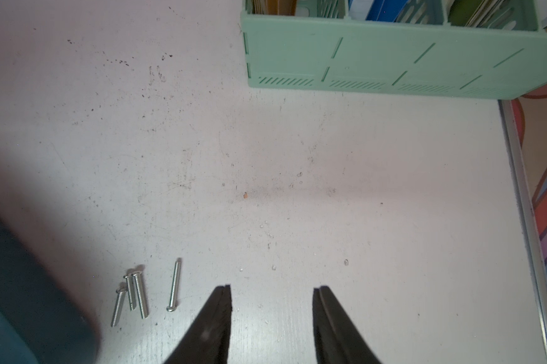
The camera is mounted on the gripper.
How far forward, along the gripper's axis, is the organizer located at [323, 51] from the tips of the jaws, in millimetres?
~160 mm
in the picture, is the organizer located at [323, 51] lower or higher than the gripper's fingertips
higher
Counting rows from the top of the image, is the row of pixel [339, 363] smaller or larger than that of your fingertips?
larger
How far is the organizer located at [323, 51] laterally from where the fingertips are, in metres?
right by 0.041 m
